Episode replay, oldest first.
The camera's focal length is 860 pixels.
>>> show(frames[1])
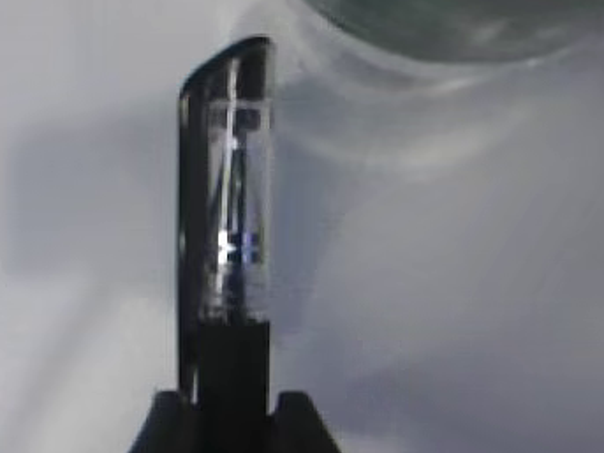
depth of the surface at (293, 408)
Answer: ~10.9 centimeters
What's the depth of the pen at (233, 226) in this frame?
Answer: ~11.7 centimeters
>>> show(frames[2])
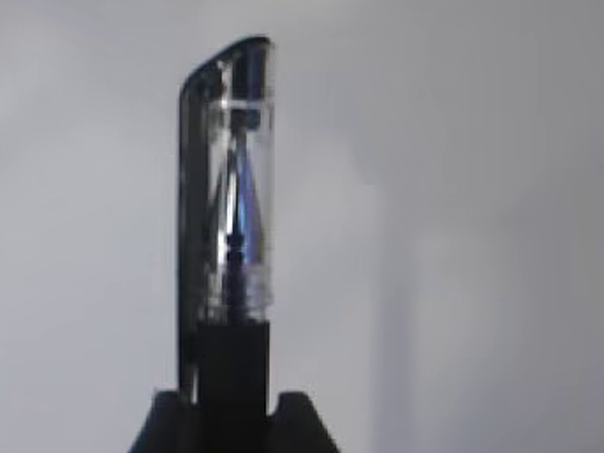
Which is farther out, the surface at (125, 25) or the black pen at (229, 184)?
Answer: the surface at (125, 25)
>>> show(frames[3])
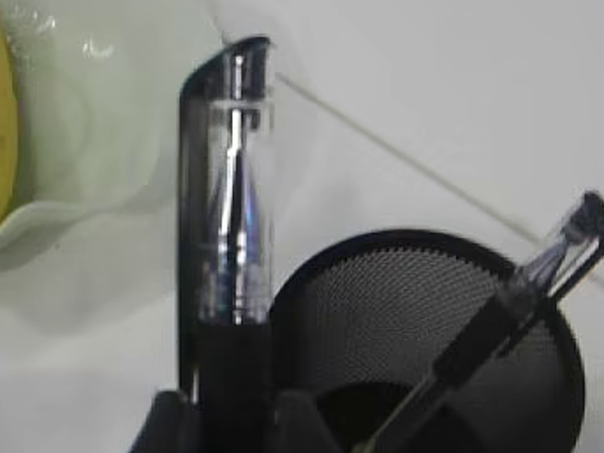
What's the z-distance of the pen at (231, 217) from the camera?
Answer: ~11.5 centimeters
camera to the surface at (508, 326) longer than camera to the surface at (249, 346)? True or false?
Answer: true
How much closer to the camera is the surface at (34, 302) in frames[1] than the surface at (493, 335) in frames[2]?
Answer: 8.1 centimeters
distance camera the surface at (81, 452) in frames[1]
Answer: ~14.6 centimeters
